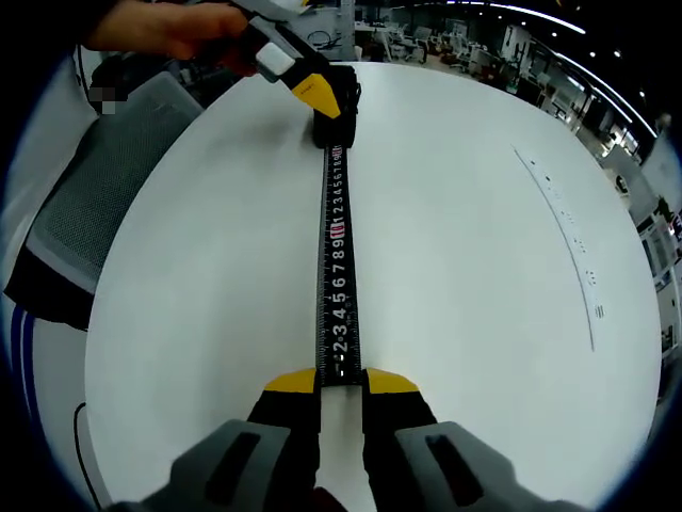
camera to the spot at 166,171 distance pls
(Unit: cm)
Approximately 23.2 cm.

Check: the spot at 326,335 nearer than 30 cm to camera? (yes/no)
Yes

How far away does the spot at 347,301 sit from the point where this was shot, in cm?
It's roughly 12.9 cm from the lens.

I need the depth offset of the spot at 408,180 relative to the spot at 390,250, please. (Unit: cm)
Depth difference is 3.4 cm.

